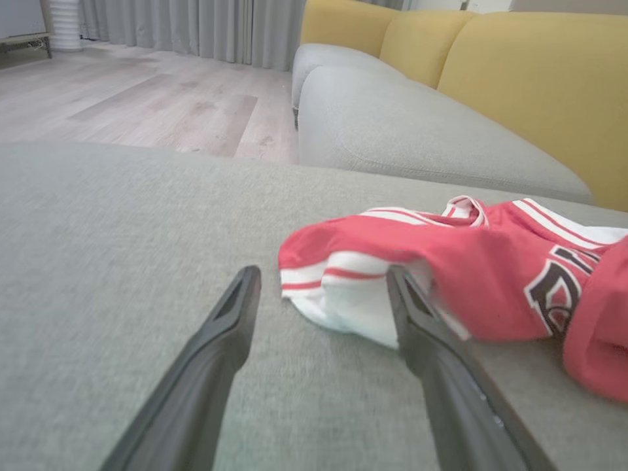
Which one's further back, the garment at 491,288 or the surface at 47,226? The surface at 47,226.
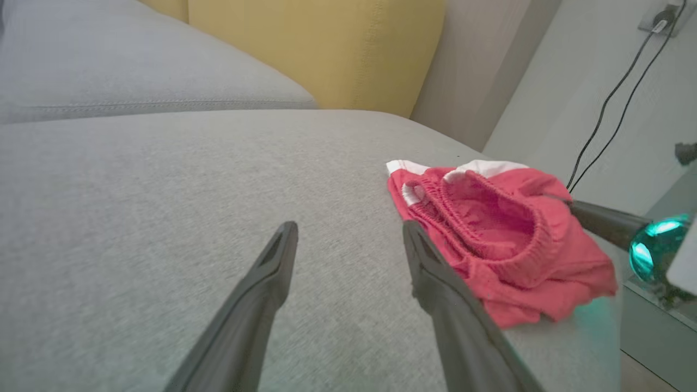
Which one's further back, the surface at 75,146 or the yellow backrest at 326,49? The yellow backrest at 326,49.
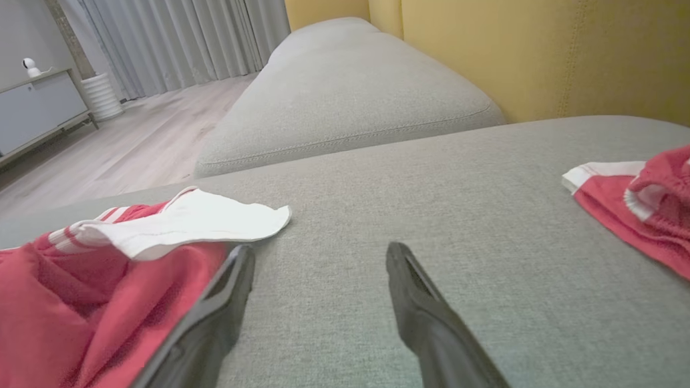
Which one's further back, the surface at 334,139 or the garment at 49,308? The surface at 334,139.
